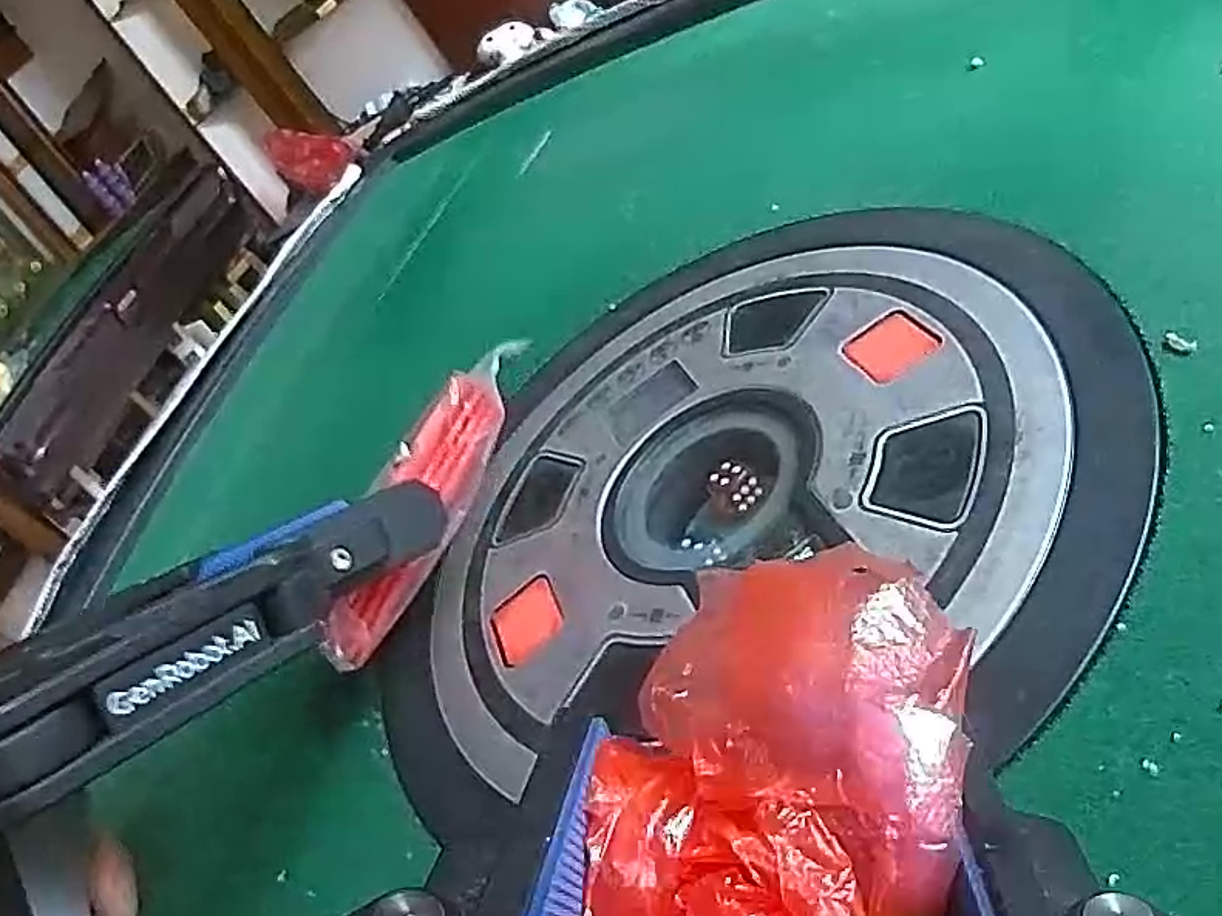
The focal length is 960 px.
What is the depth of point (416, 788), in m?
0.231
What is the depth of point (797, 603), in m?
0.111
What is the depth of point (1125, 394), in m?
0.202
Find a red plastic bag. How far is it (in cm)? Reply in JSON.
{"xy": [771, 865], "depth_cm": 9.5}
